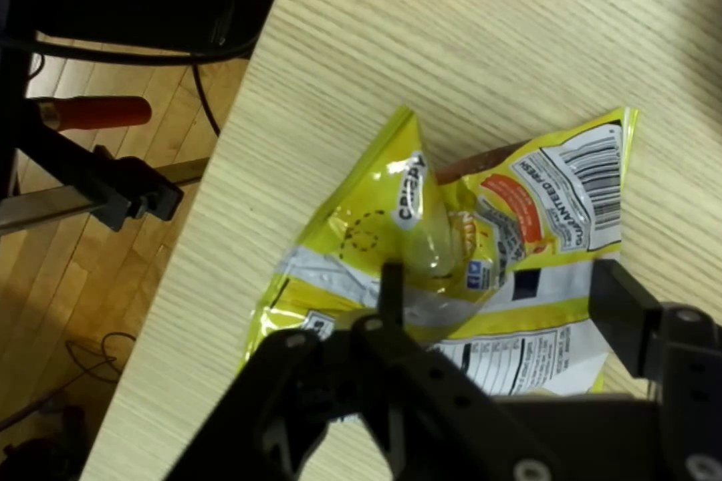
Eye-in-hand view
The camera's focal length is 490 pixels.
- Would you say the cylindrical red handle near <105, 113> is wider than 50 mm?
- no
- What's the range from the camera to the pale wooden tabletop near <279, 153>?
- 220 mm
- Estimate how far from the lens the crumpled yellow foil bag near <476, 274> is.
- 159 mm
